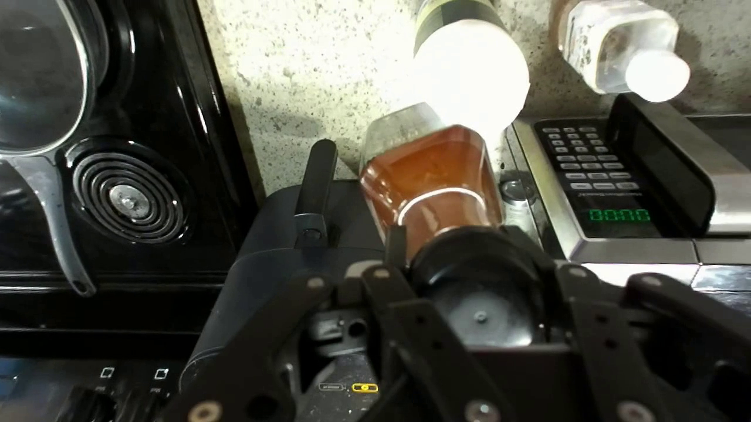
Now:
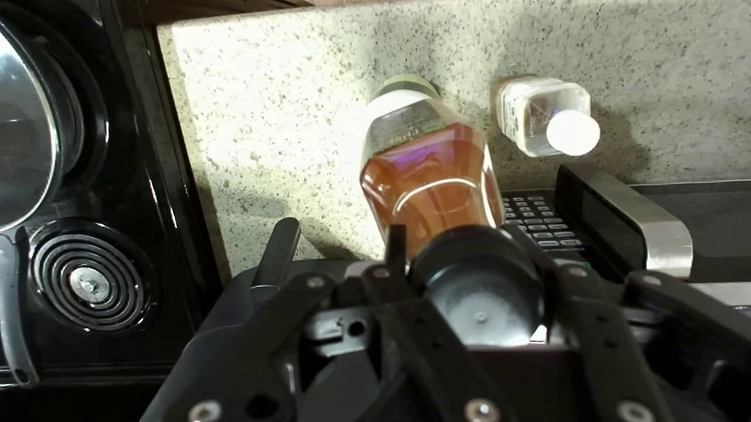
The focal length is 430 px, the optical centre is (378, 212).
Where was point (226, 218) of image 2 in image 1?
[259, 136]
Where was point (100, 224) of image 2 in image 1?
[132, 142]
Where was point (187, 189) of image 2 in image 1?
[218, 106]
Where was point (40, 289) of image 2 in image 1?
[82, 205]
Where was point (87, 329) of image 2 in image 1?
[132, 242]
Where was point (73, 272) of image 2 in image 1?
[112, 189]
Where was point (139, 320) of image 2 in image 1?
[180, 235]
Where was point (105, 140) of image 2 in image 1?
[131, 54]
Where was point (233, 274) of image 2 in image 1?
[268, 192]
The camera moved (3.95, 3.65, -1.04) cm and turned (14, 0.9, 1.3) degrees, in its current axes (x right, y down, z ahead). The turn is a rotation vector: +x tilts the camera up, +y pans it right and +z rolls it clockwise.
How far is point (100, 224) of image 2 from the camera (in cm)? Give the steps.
Same point in image 1: (132, 142)
Lens distortion: small
With the camera's turn undone = (132, 142) rotated by (-14, -0.9, -1.3) degrees = (125, 253)
Shift in y = 253 - 224 = 29 px
Pixels from centre = 253 - 212 = 41 px
Depth = (focal length · move down - pixels from centre · move ahead) / shift = (430 · 3.65 - 41 · (-1.04)) / 29 = (1569.5 - (-42.64)) / 29 = 1612.14 / 29 = 55.6 cm
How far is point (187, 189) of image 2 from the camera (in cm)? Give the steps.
Same point in image 1: (218, 106)
Lens distortion: small
With the camera's turn undone = (218, 106) rotated by (-14, -0.9, -1.3) degrees = (214, 216)
Shift in x = 214 - 187 = 27 px
Pixels from centre = 214 - 378 = -164 px
Depth = (focal length · move right - pixels from centre · move ahead) / shift = (430 · 3.95 - (-164) · (-1.04)) / 27 = (1698.5 - 170.56) / 27 = 1527.94 / 27 = 56.6 cm
